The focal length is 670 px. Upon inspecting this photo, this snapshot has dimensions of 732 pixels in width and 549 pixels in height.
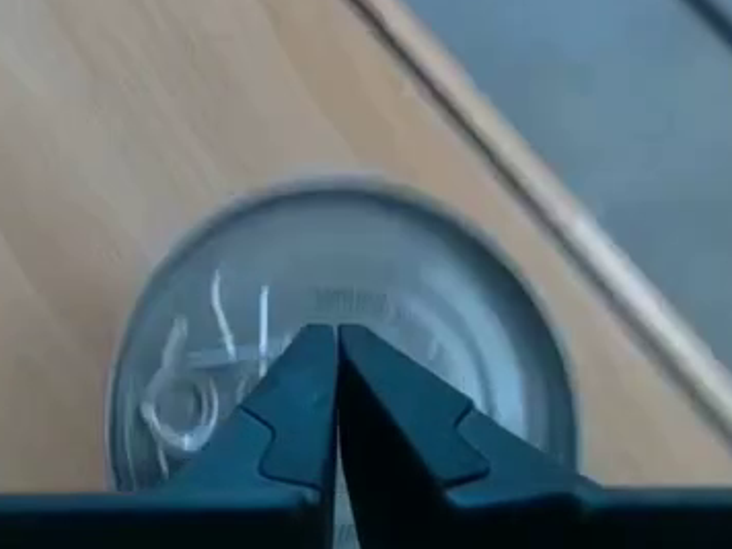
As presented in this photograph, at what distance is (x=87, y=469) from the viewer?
0.135 metres

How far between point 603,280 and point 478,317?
0.073m

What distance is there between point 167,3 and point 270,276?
0.090 meters

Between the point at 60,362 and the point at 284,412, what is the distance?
0.086m

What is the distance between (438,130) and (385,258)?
0.064 m

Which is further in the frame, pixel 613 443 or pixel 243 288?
pixel 613 443

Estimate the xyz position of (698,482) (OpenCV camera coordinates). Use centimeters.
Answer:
(7.9, 5.0, 17.4)

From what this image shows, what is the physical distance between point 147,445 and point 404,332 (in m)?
0.050

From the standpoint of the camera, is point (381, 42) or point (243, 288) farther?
point (381, 42)

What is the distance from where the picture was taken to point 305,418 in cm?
7.3

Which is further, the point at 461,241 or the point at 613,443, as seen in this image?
the point at 613,443

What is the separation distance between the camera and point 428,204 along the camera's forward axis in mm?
132

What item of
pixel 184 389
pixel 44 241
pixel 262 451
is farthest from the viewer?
pixel 44 241

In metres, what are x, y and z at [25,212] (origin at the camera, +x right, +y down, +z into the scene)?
(-0.078, -0.014, 0.144)

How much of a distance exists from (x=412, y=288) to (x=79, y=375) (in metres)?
0.074

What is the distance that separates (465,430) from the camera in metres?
0.072

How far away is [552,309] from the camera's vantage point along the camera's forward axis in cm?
17.4

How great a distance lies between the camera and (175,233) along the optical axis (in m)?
0.152

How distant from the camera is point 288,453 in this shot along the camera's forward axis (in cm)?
6.5

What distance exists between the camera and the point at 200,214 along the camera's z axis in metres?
0.155

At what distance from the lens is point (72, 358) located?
139 mm

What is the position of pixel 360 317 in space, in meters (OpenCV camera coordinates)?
(-0.001, 0.008, 0.126)

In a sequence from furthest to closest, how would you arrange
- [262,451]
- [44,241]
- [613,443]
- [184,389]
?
[613,443] > [44,241] > [184,389] > [262,451]
